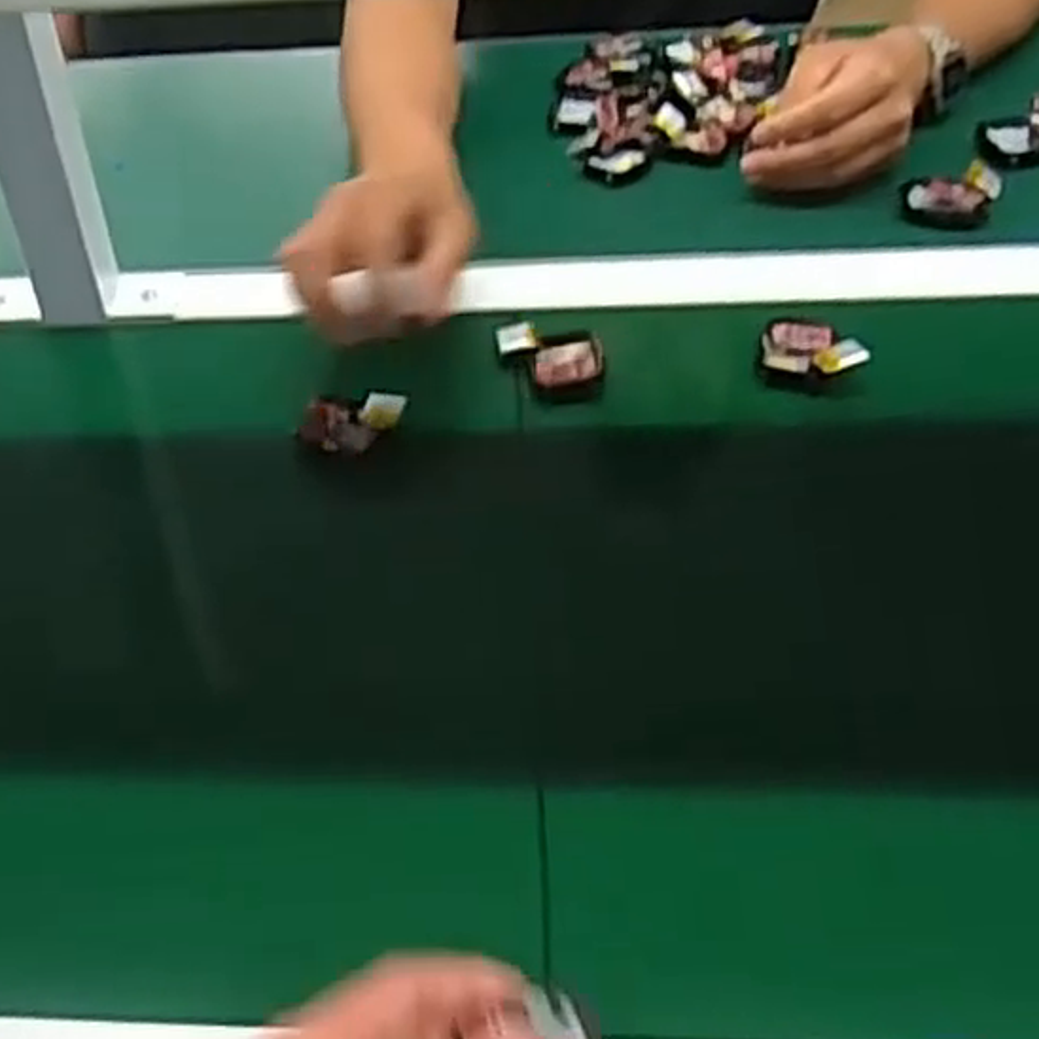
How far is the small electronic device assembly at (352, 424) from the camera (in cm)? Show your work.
Endpoints: (298, 429), (402, 419)
Real span ≈ 5.3 cm
Span in the image = √((402 - 298)² + (429 - 419)²) = 104 px
Focal length ≈ 1300 px
Distance from the camera = focal length · real span / span in the image = 1300 · 5.3 / 104 = 66.2 cm
